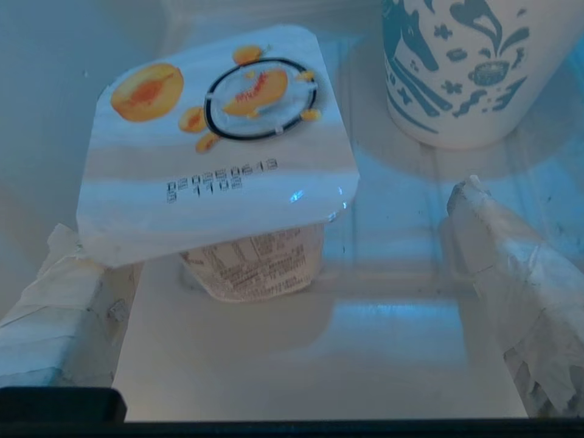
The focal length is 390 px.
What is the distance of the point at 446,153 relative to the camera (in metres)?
0.17

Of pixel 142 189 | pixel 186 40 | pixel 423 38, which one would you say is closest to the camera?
pixel 142 189

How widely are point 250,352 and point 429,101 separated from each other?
11.7 cm

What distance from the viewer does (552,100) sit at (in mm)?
178

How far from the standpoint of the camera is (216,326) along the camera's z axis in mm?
151

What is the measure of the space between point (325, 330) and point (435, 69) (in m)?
0.10

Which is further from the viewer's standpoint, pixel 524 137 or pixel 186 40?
pixel 186 40

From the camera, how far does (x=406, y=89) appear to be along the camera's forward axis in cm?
16.1

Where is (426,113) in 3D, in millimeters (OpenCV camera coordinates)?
(54, -42, 163)

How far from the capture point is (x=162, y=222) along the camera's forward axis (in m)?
0.09

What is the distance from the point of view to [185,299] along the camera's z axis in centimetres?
15.7

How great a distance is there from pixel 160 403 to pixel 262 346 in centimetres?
4.2

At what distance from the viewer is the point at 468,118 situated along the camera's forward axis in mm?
158

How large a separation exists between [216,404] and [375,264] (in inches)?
3.08

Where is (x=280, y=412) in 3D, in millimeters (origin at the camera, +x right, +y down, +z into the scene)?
(-4, 66, 135)

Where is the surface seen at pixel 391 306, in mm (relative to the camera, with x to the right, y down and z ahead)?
(36, 32, 148)

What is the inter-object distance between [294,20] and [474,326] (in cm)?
18.5

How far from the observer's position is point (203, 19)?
231 mm

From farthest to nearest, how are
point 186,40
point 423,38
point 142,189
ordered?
point 186,40
point 423,38
point 142,189

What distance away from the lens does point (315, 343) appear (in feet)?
0.47

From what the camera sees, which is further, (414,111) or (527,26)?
(414,111)

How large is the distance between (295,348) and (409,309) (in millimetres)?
44

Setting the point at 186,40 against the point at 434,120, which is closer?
the point at 434,120
